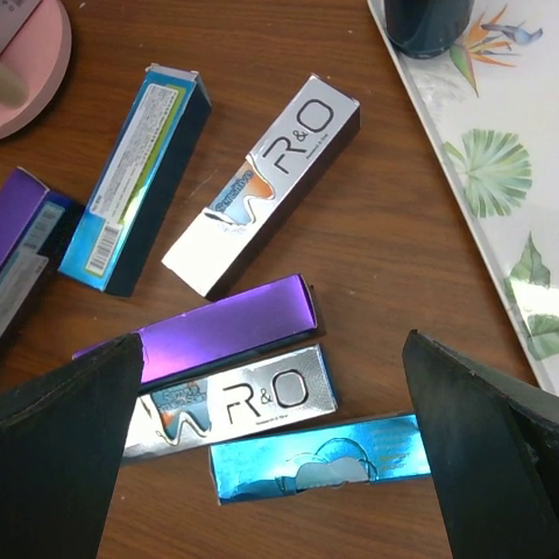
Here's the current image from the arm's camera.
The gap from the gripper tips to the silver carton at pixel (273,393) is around 18 cm.
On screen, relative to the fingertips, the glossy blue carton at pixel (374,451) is lower.
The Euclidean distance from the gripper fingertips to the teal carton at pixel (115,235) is 26 cm.
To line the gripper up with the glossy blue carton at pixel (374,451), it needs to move 6 cm right.
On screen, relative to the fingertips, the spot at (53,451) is lower.
